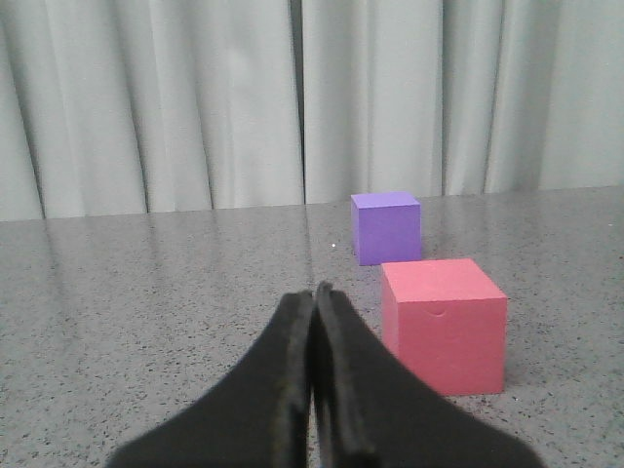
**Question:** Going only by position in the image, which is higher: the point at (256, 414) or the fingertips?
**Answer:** In the image, the fingertips appear higher than the point at (256, 414).

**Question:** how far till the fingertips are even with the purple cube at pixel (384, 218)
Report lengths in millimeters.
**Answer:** 335 mm in the pointing direction.

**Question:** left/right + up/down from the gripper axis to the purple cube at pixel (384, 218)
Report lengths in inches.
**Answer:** Shift 2.9 in to the right and 3.7 in down.

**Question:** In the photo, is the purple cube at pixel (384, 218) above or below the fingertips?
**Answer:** In the photo, the purple cube at pixel (384, 218) is above the fingertips.

